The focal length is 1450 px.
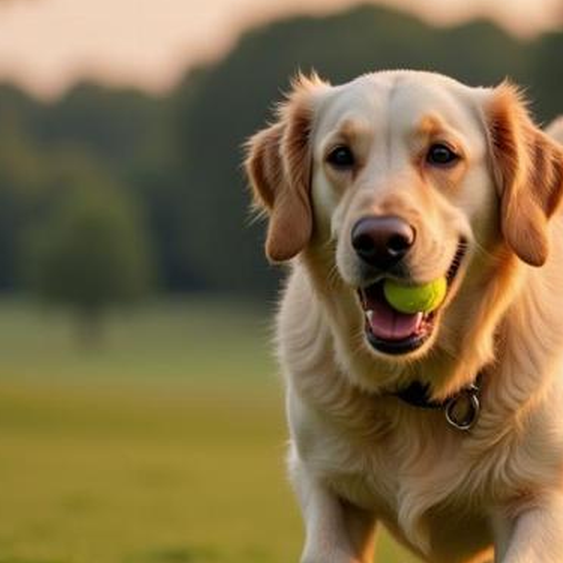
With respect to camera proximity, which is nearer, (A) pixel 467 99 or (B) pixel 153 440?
(A) pixel 467 99

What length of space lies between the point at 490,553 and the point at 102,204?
54162mm

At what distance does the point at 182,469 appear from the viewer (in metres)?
17.5

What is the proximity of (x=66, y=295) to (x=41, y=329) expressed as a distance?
26.1 ft

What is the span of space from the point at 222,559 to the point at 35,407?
65.6 ft

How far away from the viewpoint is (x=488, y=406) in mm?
4407

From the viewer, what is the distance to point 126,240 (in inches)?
2270

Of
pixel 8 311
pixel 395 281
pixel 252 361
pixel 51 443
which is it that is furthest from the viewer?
pixel 8 311

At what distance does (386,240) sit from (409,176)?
34 centimetres

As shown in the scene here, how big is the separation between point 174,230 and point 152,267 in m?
15.6

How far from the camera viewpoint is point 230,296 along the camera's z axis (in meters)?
72.0

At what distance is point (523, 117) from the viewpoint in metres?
4.75

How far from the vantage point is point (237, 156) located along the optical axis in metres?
63.7

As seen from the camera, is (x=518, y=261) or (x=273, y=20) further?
(x=273, y=20)

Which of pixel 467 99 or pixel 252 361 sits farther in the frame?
pixel 252 361

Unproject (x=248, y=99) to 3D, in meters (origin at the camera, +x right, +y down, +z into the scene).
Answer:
(-1.60, -8.99, 72.60)

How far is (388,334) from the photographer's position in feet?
13.8

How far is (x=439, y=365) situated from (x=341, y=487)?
1.65ft

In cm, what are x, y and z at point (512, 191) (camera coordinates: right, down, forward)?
(73, -29, 456)

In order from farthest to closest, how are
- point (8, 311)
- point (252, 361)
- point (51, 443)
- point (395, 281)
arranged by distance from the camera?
point (8, 311) → point (252, 361) → point (51, 443) → point (395, 281)

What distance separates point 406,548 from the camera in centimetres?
460

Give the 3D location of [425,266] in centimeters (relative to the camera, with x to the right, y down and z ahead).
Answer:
(42, -4, 418)

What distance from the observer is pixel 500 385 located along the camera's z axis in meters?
4.45
